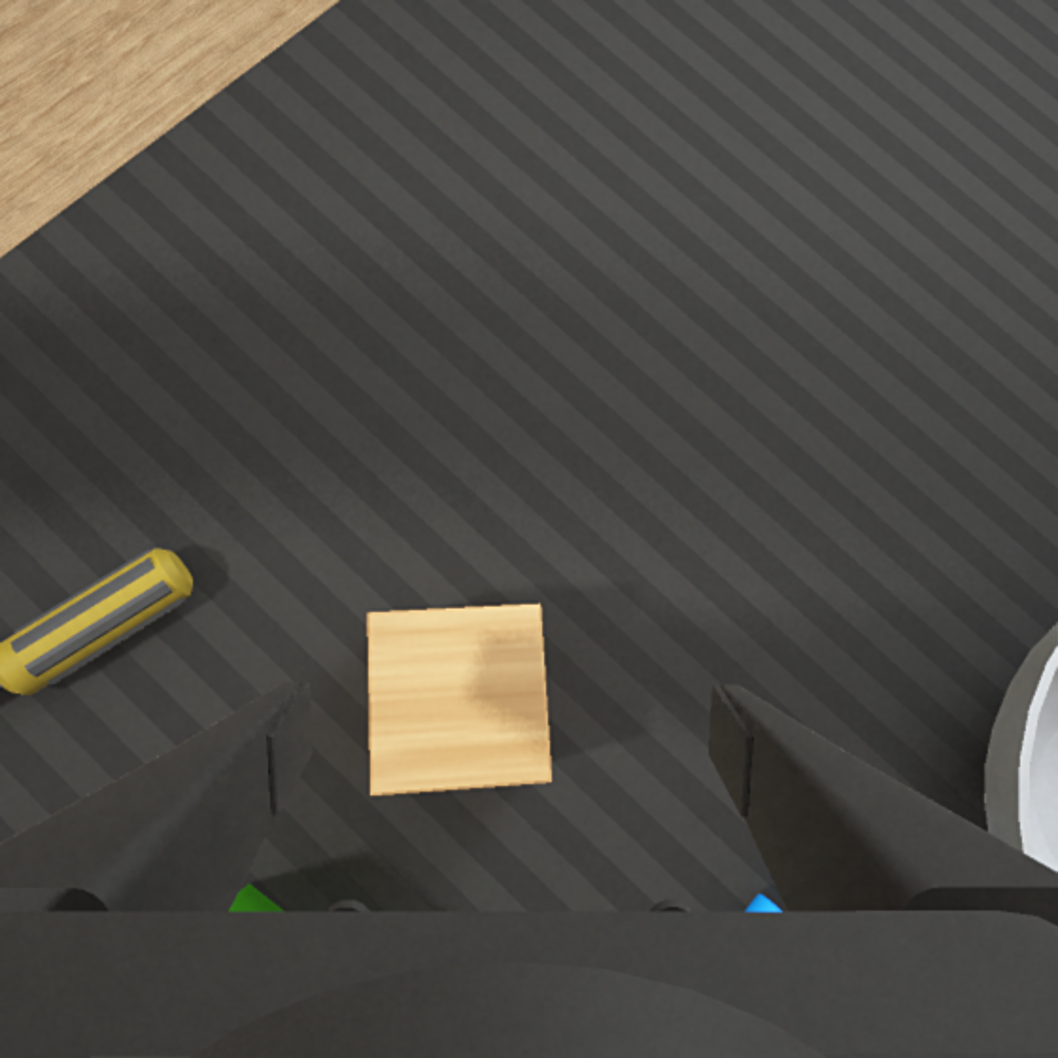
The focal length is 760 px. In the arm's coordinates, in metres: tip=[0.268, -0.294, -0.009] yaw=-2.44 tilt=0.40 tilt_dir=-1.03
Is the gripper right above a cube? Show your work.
Cube: at (458, 699)
Where the gripper would land: (498, 712)
Offset right in the image ~ -0.012 m
Offset up in the image ~ 0.003 m
Image right, in the arm's axes = (cos(yaw), sin(yaw)) = (cos(-2.44), sin(-2.44)) = (-0.764, -0.645)
Image up, in the arm's axes = (-sin(yaw), cos(yaw)) = (0.645, -0.764)
Move = offset right * image right + offset up * image up = -0.012 * (-0.764, -0.645) + 0.003 * (0.645, -0.764) = (0.011, 0.005) m
Goal = tip + move = (0.268, -0.294) + (0.011, 0.005) = (0.279, -0.289) m
Distance to move = sqrt(0.011**2 + 0.005**2) = 0.012 m
Lined up (within 0.02 m)? 0.012 < 0.02, so yes
